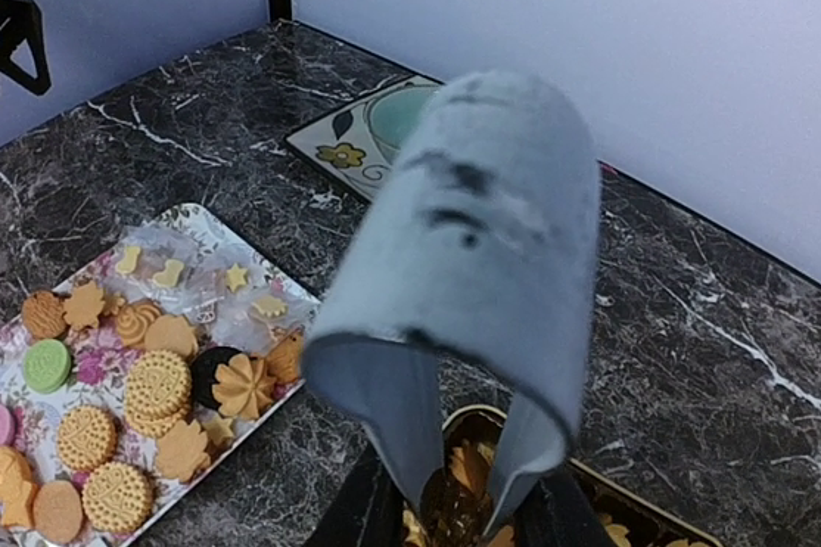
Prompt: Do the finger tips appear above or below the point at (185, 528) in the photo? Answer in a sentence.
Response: The finger tips appear above the point at (185, 528) in the photo.

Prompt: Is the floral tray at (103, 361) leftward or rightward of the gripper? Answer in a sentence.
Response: The side of the gripper that the floral tray at (103, 361) is on is the left.

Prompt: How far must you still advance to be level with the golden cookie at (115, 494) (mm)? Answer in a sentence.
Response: Looking down the gripper's axis, the fingertips are behind the golden cookie at (115, 494) by 59 mm.

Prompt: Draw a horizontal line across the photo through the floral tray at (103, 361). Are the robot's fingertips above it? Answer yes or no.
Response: No.

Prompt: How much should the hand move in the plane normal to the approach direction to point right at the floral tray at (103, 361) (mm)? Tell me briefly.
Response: Move the gripper 259 mm left and 145 mm down.

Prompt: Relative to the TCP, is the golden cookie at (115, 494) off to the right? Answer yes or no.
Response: no

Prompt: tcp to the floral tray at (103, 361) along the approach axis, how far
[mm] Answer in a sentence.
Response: Projected onto the approach axis, the distance from the fingertips to the floral tray at (103, 361) comes to 151 mm.

